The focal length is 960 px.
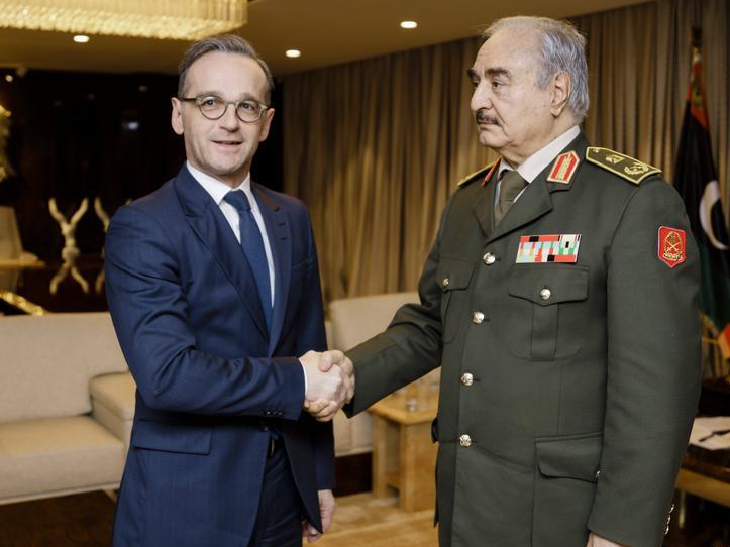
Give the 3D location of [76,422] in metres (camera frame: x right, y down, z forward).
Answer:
(-1.27, 0.66, 4.24)

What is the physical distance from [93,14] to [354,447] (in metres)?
3.27

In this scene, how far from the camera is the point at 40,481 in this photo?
3802 mm

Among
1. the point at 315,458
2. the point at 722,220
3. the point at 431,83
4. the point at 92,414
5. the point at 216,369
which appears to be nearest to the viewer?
the point at 216,369

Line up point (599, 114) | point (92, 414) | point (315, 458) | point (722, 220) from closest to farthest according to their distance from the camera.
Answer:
point (315, 458), point (92, 414), point (722, 220), point (599, 114)

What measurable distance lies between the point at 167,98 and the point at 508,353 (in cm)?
948

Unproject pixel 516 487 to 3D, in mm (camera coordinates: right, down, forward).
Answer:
(272, 386, 1725)

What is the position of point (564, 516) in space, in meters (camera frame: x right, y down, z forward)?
(0.35, 0.43, 1.69)

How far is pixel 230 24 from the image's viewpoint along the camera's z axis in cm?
609

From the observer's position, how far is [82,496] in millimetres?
3422

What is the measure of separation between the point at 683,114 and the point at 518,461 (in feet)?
15.2

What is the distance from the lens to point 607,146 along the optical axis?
20.8 ft

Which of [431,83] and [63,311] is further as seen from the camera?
[431,83]

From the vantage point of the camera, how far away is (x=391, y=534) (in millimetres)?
3860

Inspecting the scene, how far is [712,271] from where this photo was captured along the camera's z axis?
5.37m

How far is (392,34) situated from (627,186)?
594cm

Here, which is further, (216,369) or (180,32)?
(180,32)

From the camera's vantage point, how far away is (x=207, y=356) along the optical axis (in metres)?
1.68

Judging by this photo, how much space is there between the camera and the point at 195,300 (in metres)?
1.73

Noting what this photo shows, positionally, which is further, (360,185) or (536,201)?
(360,185)

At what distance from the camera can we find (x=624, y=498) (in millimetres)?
1606

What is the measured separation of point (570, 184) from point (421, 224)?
6.43 metres

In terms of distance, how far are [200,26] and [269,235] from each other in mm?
4755
